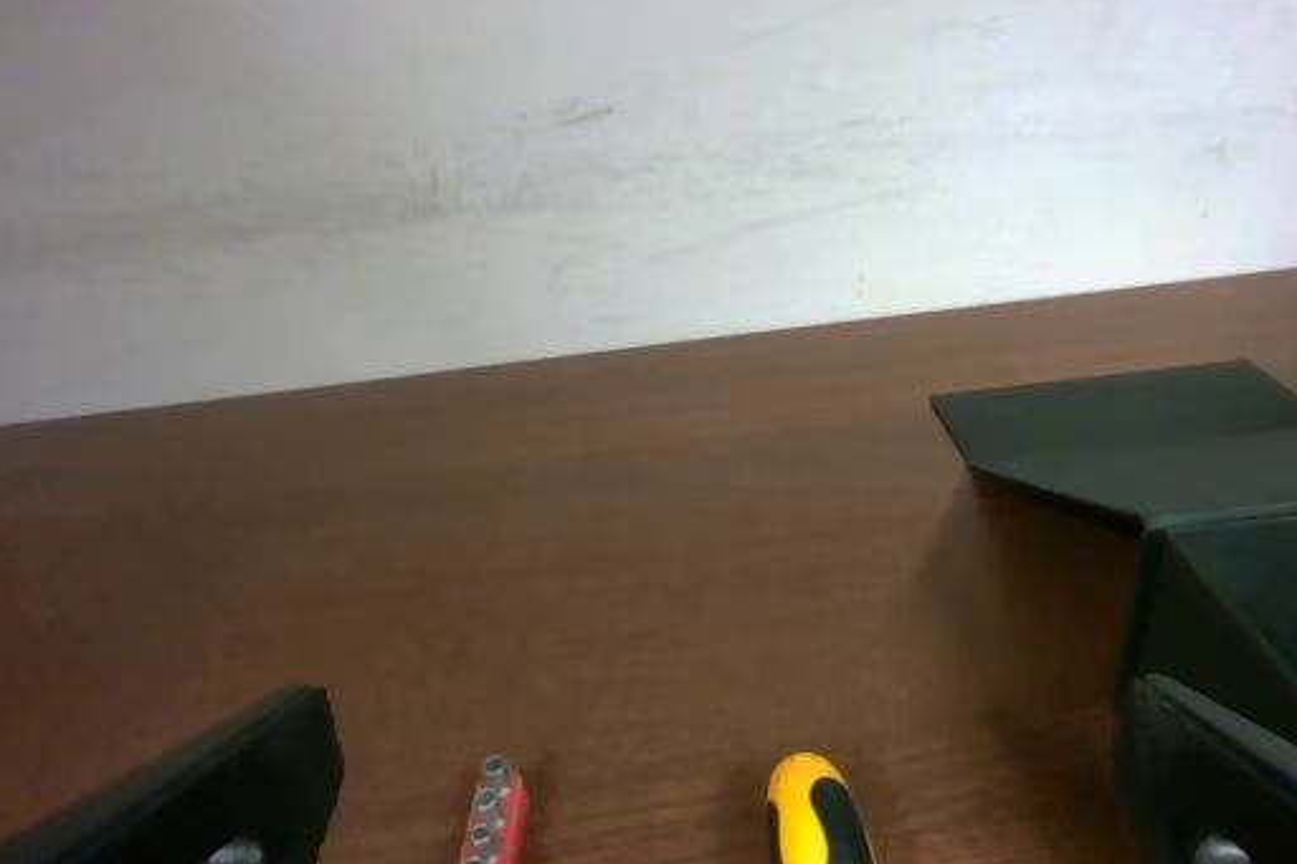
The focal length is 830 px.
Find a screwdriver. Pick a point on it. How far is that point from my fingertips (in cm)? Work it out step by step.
Where the fingertips would meet: pixel (724, 724), depth ≈ 9.5 cm
Screwdriver: pixel (834, 832), depth ≈ 23.7 cm
Ahead = object depth - fingertip depth = 23.7 - 9.5 = 14.2 cm
Right of the fingertips ≈ 3.0 cm
Down from the fingertips ≈ 8.2 cm
Total distance = √(ahead² + right² + down²) = √(14.2² + 3.0² + 8.2²) = 16.7 cm
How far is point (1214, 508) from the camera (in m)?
0.269
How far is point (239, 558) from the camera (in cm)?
44.0
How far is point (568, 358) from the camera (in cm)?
63.7
